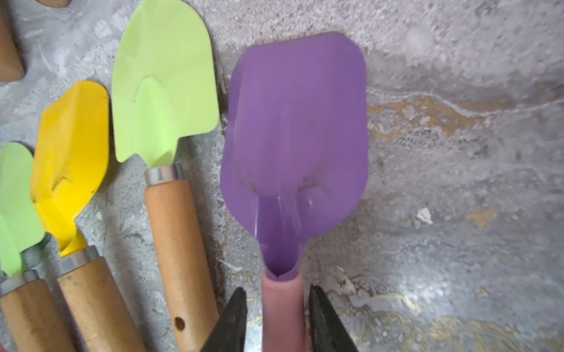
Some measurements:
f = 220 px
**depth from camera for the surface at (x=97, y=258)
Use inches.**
That's 5.2 inches.

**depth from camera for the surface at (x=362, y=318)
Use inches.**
That's 4.1 inches.

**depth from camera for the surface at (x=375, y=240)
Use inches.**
That's 4.0 inches.

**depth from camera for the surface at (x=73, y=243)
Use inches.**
That's 5.1 inches.

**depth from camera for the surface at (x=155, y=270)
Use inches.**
That's 5.6 inches.

